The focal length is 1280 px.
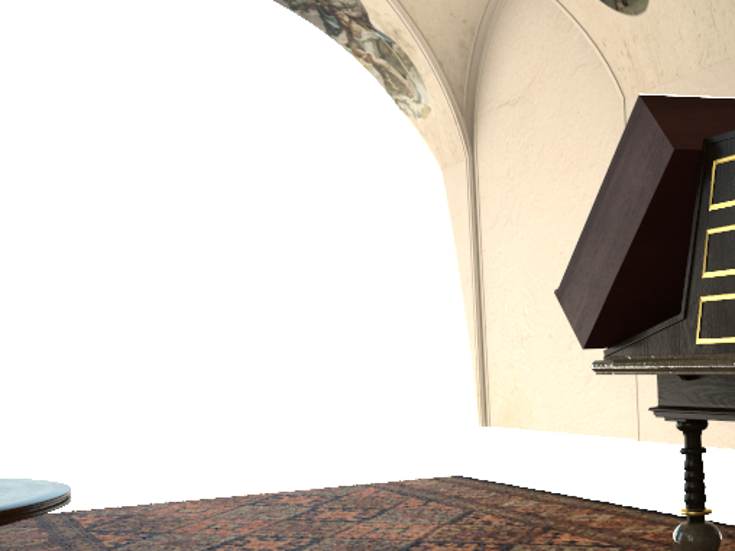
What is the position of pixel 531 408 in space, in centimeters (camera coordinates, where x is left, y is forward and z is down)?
(-238, 1845, 193)

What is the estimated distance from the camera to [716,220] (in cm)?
358

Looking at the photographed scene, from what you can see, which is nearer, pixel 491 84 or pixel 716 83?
pixel 716 83

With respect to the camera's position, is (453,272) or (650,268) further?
(453,272)

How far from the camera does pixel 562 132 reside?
57.2 ft

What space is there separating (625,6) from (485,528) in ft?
27.2

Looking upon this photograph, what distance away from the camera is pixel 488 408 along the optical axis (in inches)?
782

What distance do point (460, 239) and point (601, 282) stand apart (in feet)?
54.3

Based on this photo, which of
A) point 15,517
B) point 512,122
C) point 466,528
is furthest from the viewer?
point 512,122

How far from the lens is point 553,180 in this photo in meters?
17.7

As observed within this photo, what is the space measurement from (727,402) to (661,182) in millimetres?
683

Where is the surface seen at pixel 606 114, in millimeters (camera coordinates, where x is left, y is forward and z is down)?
(-3030, 16285, -2025)

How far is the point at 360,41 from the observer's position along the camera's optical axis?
20.7 m

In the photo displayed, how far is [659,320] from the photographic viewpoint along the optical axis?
4.14 m

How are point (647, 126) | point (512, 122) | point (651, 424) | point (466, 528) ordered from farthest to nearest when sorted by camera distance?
point (512, 122)
point (651, 424)
point (466, 528)
point (647, 126)

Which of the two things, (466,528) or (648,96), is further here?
(466,528)

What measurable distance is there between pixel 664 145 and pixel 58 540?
675cm

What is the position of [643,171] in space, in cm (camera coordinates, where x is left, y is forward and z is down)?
(-81, 377, -31)

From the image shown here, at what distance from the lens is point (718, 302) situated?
3575 mm

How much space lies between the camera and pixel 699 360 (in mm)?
3609

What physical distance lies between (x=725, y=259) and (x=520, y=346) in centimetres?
1532

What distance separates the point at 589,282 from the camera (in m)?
4.09

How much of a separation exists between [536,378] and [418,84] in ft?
17.0
